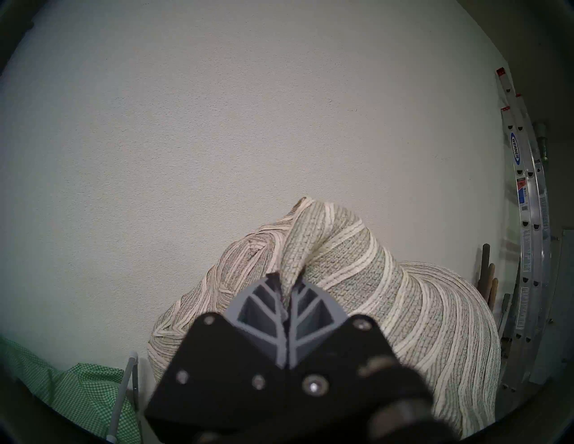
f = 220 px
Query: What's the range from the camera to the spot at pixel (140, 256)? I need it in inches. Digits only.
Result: 17.8
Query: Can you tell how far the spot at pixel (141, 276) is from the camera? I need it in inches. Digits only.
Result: 17.8
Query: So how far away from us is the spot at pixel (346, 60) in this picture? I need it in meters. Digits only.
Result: 0.636
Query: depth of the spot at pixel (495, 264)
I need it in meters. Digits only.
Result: 1.009
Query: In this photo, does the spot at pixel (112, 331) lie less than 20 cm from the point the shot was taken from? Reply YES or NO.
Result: NO
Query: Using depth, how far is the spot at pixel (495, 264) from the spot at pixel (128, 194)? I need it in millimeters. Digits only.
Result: 1651
